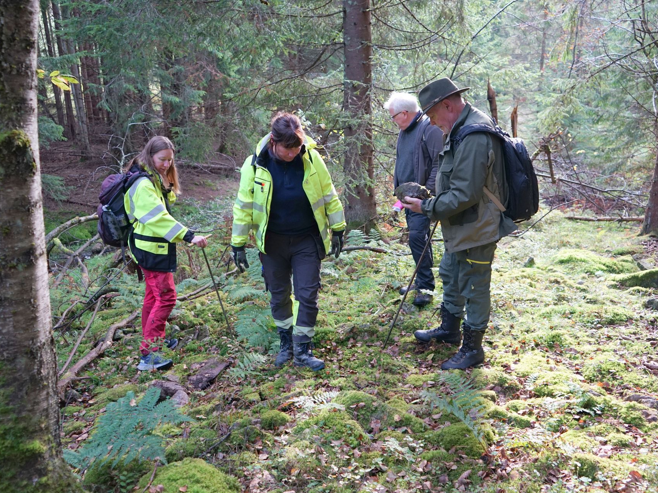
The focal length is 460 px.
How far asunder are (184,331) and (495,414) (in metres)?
4.03

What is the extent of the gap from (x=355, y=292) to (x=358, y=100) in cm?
367

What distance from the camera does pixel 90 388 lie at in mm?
4873

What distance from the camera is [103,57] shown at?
562 inches

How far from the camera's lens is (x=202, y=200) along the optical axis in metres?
15.8

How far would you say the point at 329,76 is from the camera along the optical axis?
11.0m

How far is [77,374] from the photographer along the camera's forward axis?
16.5 ft

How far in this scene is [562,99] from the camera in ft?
37.5

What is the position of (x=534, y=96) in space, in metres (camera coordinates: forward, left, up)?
(23.30, -10.49, 7.69)

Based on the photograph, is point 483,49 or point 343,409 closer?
point 343,409

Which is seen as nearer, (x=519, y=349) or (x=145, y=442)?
(x=145, y=442)

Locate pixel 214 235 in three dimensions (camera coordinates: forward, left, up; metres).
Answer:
(11.20, 2.80, 0.27)

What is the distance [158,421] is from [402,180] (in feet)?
12.9

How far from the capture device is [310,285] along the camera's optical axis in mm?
4491

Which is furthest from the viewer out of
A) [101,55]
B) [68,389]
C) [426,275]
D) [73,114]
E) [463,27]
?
[73,114]

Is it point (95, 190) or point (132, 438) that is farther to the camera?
point (95, 190)

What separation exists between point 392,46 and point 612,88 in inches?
435

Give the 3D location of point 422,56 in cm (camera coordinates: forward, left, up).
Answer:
(963, -196, 400)

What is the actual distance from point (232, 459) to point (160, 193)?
280 cm

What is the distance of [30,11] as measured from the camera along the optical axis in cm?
216

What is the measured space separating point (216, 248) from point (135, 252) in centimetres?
572

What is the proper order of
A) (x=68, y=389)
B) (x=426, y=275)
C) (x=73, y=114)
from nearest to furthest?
(x=68, y=389), (x=426, y=275), (x=73, y=114)

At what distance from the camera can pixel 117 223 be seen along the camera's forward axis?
4717 millimetres
